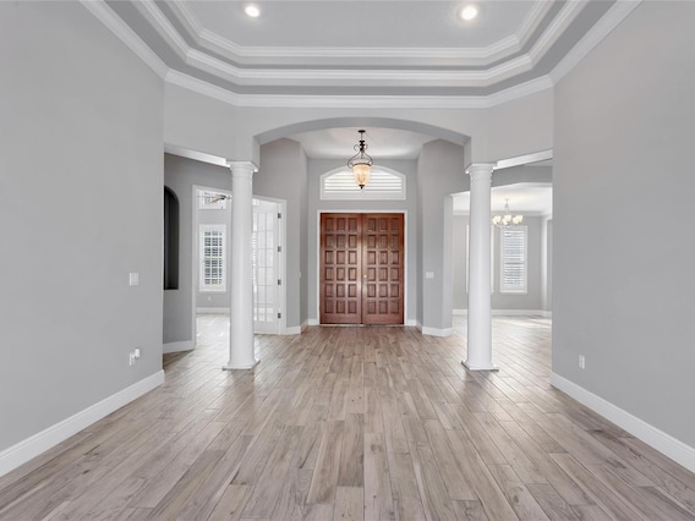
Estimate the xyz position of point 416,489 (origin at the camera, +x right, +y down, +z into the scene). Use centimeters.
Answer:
(38, 126, 214)

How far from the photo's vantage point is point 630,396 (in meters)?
2.84

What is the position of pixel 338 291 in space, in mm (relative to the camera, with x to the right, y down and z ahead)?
(-179, 646, 8138)

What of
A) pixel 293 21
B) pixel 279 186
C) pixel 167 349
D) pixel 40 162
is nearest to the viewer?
pixel 40 162

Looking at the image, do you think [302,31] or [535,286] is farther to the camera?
[535,286]

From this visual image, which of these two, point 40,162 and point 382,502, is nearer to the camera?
point 382,502

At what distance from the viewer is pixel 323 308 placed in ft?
26.7

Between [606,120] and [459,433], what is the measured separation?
279 centimetres

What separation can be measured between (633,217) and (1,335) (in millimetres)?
4232

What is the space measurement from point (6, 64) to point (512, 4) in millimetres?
3662

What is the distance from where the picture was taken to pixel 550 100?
406cm

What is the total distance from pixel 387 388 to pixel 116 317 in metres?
2.55

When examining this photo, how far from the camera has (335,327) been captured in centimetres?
781

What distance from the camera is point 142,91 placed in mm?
3775

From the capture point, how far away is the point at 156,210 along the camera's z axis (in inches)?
159

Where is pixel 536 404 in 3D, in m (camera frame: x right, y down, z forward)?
(1.71, 1.30, 3.47)

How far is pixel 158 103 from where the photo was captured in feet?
13.3

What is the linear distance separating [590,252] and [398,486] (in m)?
2.59

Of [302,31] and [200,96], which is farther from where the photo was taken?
[200,96]

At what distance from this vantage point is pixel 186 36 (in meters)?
3.70

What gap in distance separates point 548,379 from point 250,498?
3.47 m

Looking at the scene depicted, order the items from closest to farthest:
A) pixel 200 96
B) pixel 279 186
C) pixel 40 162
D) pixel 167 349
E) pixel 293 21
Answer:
pixel 40 162, pixel 293 21, pixel 200 96, pixel 167 349, pixel 279 186

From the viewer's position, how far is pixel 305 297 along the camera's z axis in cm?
779
